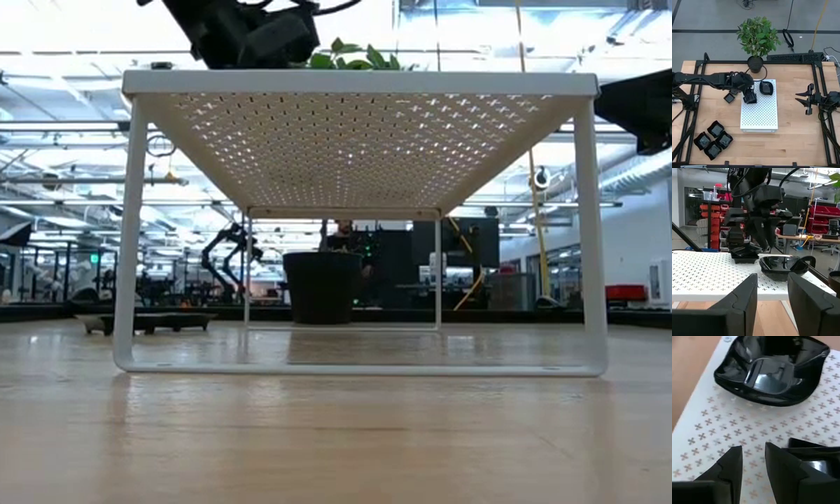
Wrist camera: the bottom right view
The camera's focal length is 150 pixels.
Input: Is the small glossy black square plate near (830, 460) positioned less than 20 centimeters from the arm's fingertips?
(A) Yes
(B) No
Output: A
